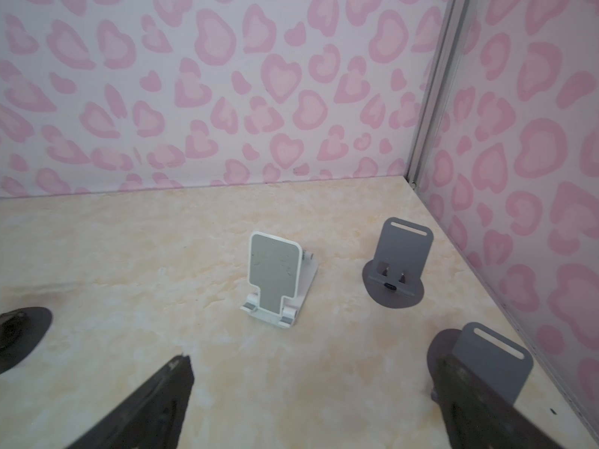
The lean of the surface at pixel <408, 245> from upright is 27°.
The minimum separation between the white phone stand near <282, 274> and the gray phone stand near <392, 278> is 6.7 centimeters.
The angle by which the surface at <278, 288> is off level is 69°.
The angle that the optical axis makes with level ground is 40°.
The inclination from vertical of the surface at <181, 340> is 90°.
